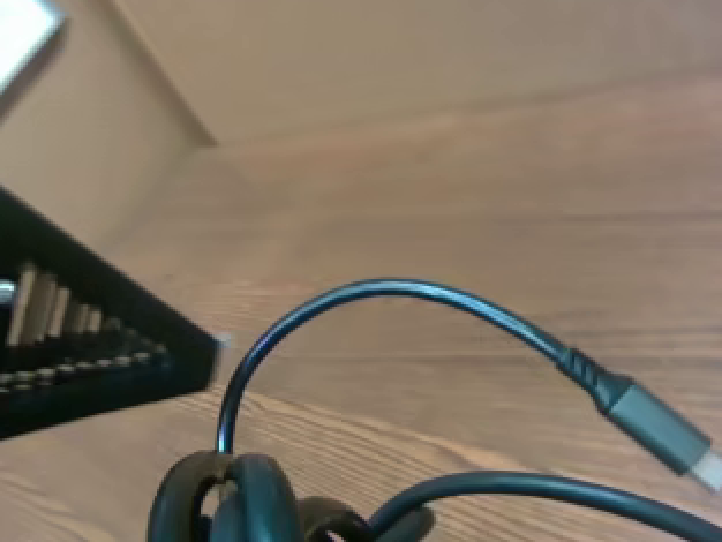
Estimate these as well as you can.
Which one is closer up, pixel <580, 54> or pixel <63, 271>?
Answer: pixel <63, 271>
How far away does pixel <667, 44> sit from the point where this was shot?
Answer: 0.648 metres
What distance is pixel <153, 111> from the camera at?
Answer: 1.104 metres
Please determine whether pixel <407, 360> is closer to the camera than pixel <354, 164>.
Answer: yes
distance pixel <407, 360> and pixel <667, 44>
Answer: 0.335 metres
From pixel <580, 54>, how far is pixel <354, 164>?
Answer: 0.253 metres
